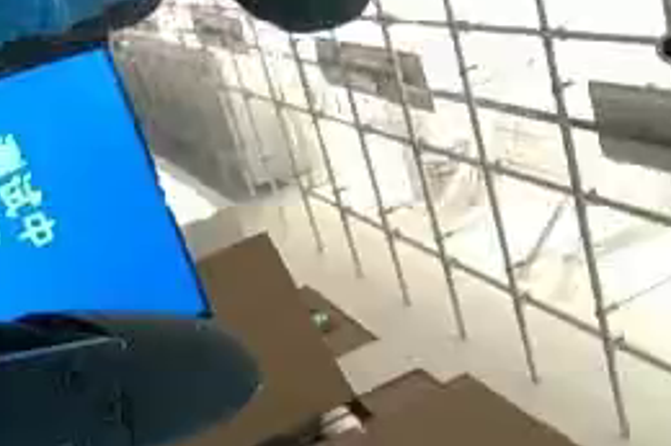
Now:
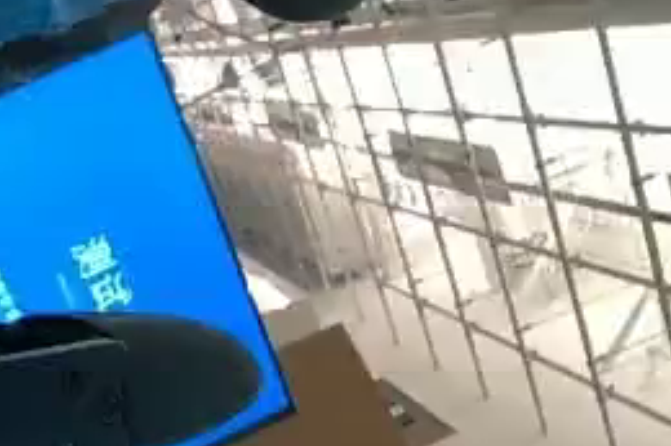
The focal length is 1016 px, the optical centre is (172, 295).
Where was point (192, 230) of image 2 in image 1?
[105, 129]
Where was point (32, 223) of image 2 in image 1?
out of view
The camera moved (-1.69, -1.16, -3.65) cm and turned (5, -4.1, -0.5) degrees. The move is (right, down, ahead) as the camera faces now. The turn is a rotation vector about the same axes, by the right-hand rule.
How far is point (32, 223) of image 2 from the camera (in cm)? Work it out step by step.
Same point in image 1: out of view, so can't triangulate
Estimated depth ≈ 120.5 cm
